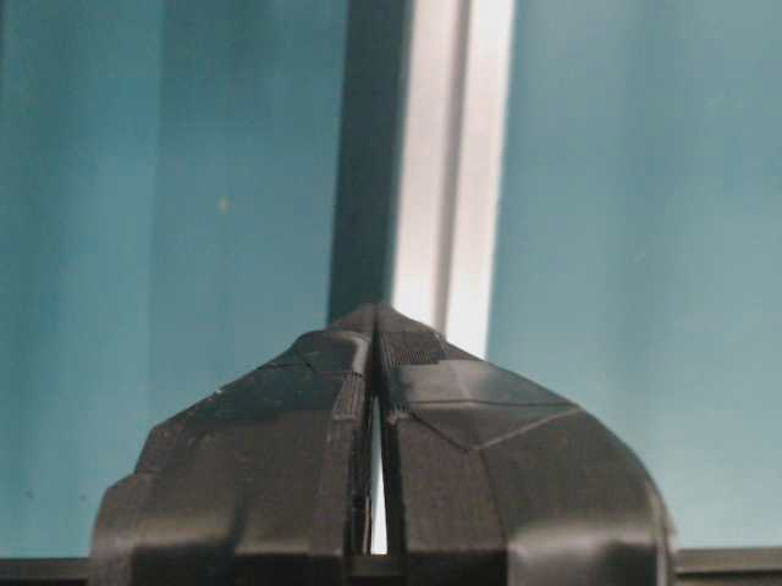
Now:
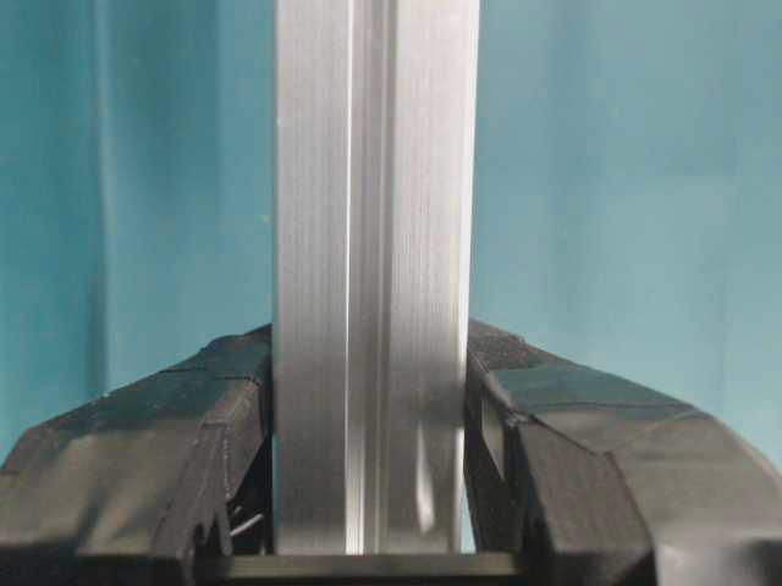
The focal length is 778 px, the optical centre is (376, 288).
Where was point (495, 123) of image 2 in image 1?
[540, 54]
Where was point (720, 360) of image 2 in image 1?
out of view
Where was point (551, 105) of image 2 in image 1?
[625, 32]
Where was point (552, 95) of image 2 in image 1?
[628, 17]
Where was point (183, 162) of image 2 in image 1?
[72, 84]
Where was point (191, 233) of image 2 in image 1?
[80, 191]
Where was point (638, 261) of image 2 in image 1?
[733, 271]
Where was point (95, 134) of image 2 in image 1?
out of view
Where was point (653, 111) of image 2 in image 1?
[774, 50]
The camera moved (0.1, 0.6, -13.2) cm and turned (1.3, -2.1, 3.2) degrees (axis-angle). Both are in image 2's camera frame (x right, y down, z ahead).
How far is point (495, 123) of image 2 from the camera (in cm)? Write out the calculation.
Same point in image 1: (540, 54)
Lens distortion: small
Without the rotation = (540, 54) rotated by (-1.3, 2.1, -3.2) degrees = (556, 62)
Shift in x = 556 - 495 = 61 px
Pixels from centre = 556 - 376 = 180 px
Depth = (focal length · move right - pixels from centre · move ahead) / shift = (778 · 0.1 - 180 · (-13.2)) / 61 = (77.8 - (-2376)) / 61 = 2453.8 / 61 = 40.2 cm
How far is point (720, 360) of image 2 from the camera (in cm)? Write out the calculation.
Same point in image 1: out of view, so can't triangulate
Depth ≈ 40.3 cm
